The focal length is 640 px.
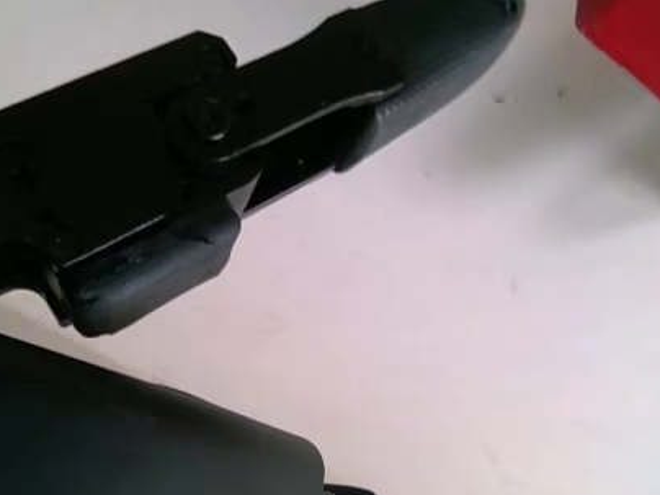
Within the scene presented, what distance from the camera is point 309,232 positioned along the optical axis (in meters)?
0.39

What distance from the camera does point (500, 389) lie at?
474 millimetres

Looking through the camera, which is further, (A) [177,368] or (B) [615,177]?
(A) [177,368]

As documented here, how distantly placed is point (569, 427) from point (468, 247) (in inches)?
8.27

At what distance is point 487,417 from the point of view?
0.51 metres

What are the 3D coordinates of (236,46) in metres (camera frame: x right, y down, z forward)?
(-0.044, -0.093, 0.300)

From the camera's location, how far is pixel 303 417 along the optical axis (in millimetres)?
614

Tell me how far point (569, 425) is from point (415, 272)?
19.8 cm

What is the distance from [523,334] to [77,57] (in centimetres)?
30.9

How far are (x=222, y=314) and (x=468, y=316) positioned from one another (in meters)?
0.19

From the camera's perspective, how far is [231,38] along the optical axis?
0.30 meters

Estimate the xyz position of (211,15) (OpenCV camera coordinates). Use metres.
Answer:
(-0.053, -0.104, 0.290)

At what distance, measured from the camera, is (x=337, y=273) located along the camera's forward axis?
0.42m

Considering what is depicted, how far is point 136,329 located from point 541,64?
415mm

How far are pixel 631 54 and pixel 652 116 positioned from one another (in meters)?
0.08

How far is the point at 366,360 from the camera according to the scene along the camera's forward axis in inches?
19.44

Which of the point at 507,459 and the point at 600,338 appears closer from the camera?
the point at 600,338

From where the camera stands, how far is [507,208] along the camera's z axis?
13.24 inches

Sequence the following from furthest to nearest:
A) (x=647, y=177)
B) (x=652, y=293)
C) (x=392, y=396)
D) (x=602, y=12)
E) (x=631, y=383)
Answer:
1. (x=392, y=396)
2. (x=631, y=383)
3. (x=652, y=293)
4. (x=647, y=177)
5. (x=602, y=12)

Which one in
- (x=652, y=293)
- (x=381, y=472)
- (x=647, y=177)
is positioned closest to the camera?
(x=647, y=177)

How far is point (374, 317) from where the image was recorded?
1.461ft

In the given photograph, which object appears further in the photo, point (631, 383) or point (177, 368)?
point (177, 368)

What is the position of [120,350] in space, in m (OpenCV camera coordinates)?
(-0.205, 0.100, 0.607)
